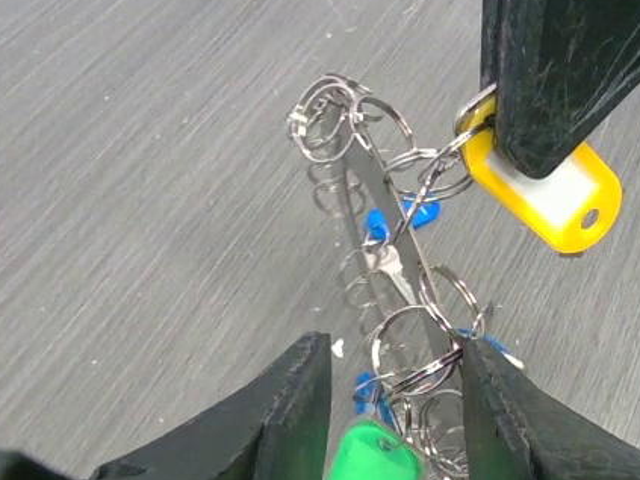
### Does the camera see the spot at pixel (277, 389) from a shorter distance than the spot at pixel (634, 436)?
yep

### Does the camera see the spot at pixel (607, 40) from a shorter distance than the spot at pixel (94, 397)?
yep

### Does the camera see the spot at pixel (301, 415) from a shorter distance than the spot at pixel (628, 170)?
yep

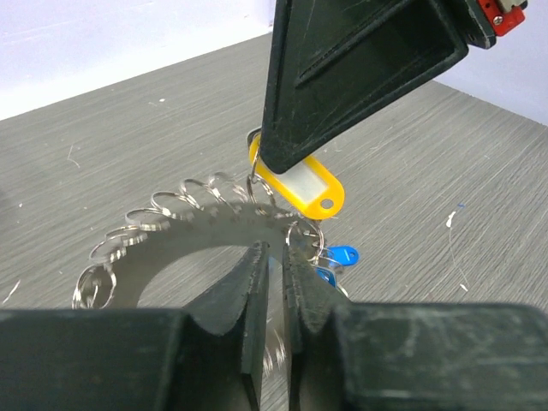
### Does the camera see the spot at pixel (258, 154) from a shorter distance than the spot at pixel (73, 146)?
yep

### Does the camera see the spot at pixel (281, 146) from a shorter distance than the spot at pixel (22, 46)?
yep

### Does the camera see the spot at pixel (459, 66) from a shorter distance than the spot at pixel (52, 307)?
nope

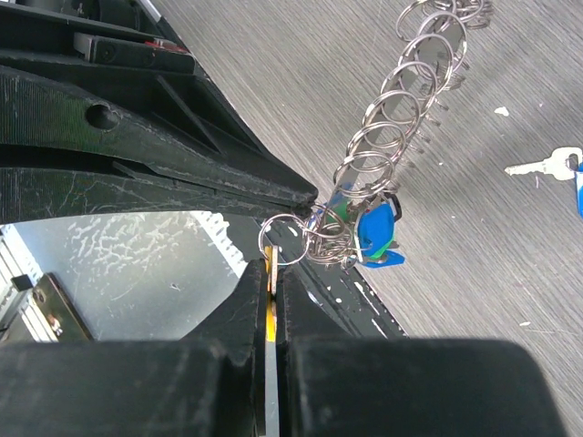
### Does the camera see the spot at pixel (444, 298) from a shorter distance than the spot at pixel (25, 125)?
nope

### Does the camera see the spot at pixel (158, 76) from a shorter distance than the spot at pixel (69, 116)?
nope

### Does the camera see the spot at pixel (176, 281) from a shorter distance than the spot at pixel (178, 118)?
nope

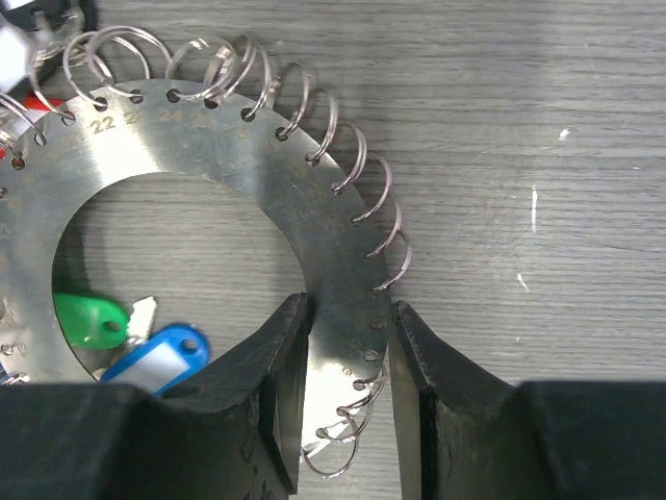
### Does the camera see the spot at pixel (605, 424) from a shorter distance than the spot at pixel (433, 199)?
yep

### Does the camera see the spot at pixel (438, 301) from a shorter distance than the spot at pixel (34, 407)?
nope

